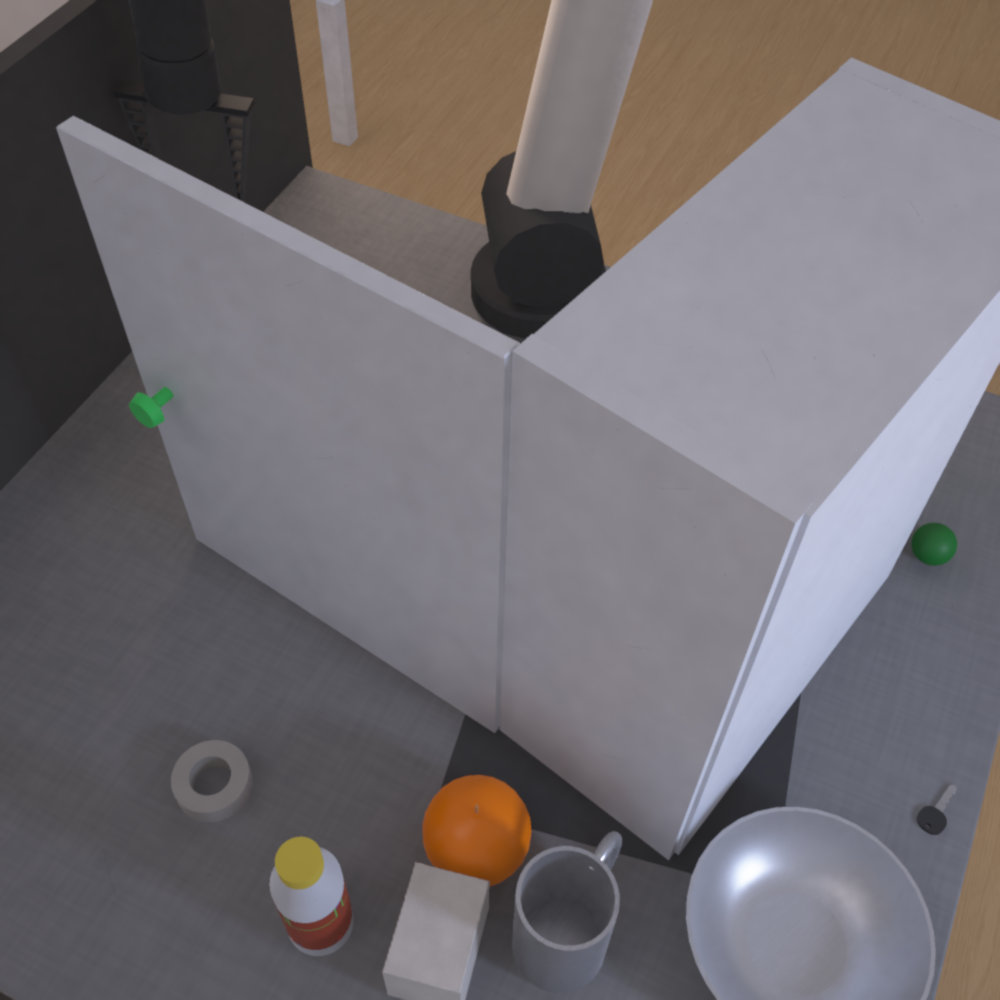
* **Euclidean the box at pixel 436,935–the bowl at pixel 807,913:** 277 millimetres
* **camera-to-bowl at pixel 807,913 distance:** 848 millimetres
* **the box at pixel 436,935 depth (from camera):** 780 millimetres
